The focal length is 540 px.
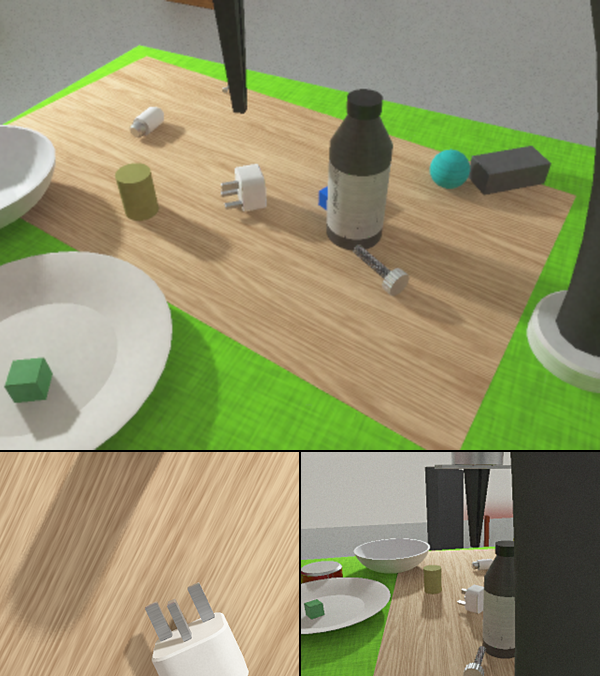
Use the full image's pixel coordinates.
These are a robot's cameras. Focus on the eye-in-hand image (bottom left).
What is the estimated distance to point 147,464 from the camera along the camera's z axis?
0.853ft

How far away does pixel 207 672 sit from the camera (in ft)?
0.749

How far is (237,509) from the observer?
26.0 cm

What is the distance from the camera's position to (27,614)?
0.273m

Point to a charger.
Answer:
(196, 653)

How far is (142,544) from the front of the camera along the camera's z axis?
26.5 centimetres

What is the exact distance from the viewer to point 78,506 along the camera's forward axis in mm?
265
